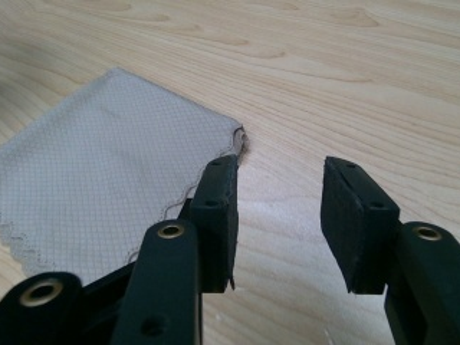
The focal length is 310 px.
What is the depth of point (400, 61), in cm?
21.0
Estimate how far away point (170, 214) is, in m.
0.161
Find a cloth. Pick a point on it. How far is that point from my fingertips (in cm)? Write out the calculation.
Where the fingertips would meet: pixel (280, 190), depth ≈ 11.2 cm
Cloth: pixel (95, 187), depth ≈ 17.7 cm
Ahead = object depth - fingertip depth = 17.7 - 11.2 = 6.5 cm
Right of the fingertips ≈ -10.0 cm
Down from the fingertips ≈ 0.2 cm
Straight-line distance = √(ahead² + right² + down²) = √(6.5² + (-10.0)² + 0.2²) = 11.9 cm
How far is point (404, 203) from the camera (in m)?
0.152
